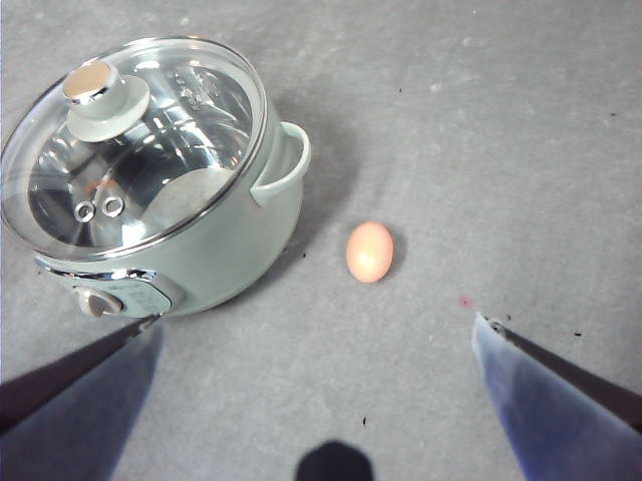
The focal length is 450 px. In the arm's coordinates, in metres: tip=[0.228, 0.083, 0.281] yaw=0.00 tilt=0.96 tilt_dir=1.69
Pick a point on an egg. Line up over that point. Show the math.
Egg: pixel (368, 251)
Going straight down, the gripper lands at: (384, 469)
Offset right in the image ~ -0.001 m
Offset up in the image ~ 0.166 m
Image right, in the arm's axes = (cos(yaw), sin(yaw)) = (cos(0.00), sin(0.00)) = (1.000, 0.000)
Image up, in the arm's axes = (-sin(yaw), cos(yaw)) = (0.000, 1.000)
Move = offset right * image right + offset up * image up = -0.001 * (1.000, 0.000) + 0.166 * (0.000, 1.000) = (-0.001, 0.166) m
New position = tip + move = (0.228, 0.083) + (-0.001, 0.166) = (0.227, 0.249) m
Length of the move = sqrt((-0.001)**2 + 0.166**2) = 0.166 m
Lined up already (within 0.02 m)? 0.166 >= 0.02, so no
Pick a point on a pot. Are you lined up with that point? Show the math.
Pot: pixel (154, 167)
Going straight down, the gripper lands at: (384, 469)
Offset right in the image ~ -0.218 m
Offset up in the image ~ 0.279 m
Image right, in the arm's axes = (cos(yaw), sin(yaw)) = (cos(0.00), sin(0.00)) = (1.000, 0.000)
Image up, in the arm's axes = (-sin(yaw), cos(yaw)) = (0.000, 1.000)
Move = offset right * image right + offset up * image up = -0.218 * (1.000, 0.000) + 0.279 * (0.000, 1.000) = (-0.218, 0.279) m
New position = tip + move = (0.228, 0.083) + (-0.218, 0.279) = (0.010, 0.362) m
Length of the move = sqrt((-0.218)**2 + 0.279**2) = 0.354 m
Lined up (within 0.02 m)? 0.354 >= 0.02, so no
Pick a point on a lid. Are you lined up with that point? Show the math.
Lid: pixel (136, 142)
Going straight down, the gripper lands at: (384, 469)
Offset right in the image ~ -0.221 m
Offset up in the image ~ 0.283 m
Image right, in the arm's axes = (cos(yaw), sin(yaw)) = (cos(0.00), sin(0.00)) = (1.000, 0.000)
Image up, in the arm's axes = (-sin(yaw), cos(yaw)) = (0.000, 1.000)
Move = offset right * image right + offset up * image up = -0.221 * (1.000, 0.000) + 0.283 * (0.000, 1.000) = (-0.221, 0.283) m
New position = tip + move = (0.228, 0.083) + (-0.221, 0.283) = (0.007, 0.366) m
Length of the move = sqrt((-0.221)**2 + 0.283**2) = 0.359 m
Lined up (within 0.02 m)? 0.359 >= 0.02, so no
